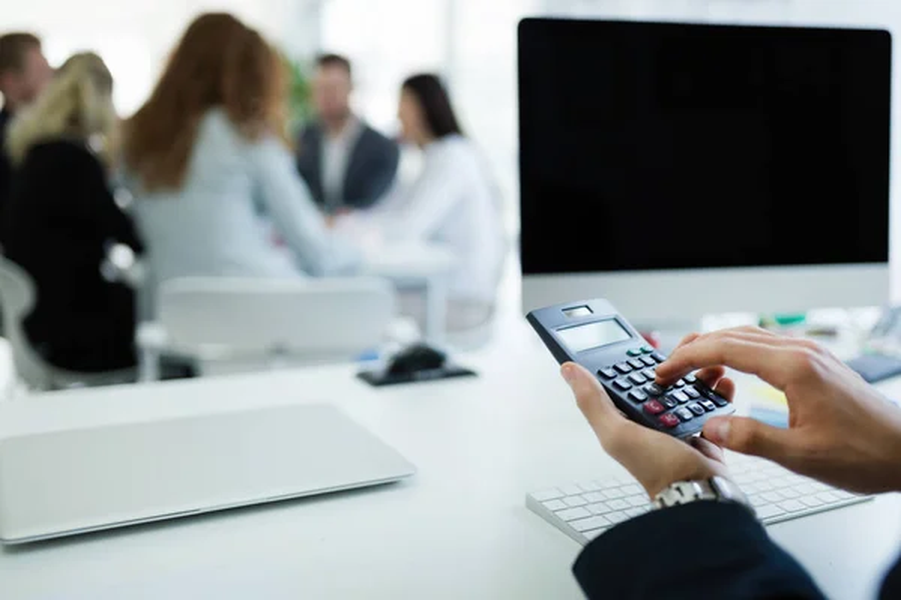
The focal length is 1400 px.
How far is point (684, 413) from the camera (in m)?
1.115
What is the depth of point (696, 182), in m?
1.470
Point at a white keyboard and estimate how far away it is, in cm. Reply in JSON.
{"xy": [634, 501], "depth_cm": 113.2}
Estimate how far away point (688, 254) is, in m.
1.478
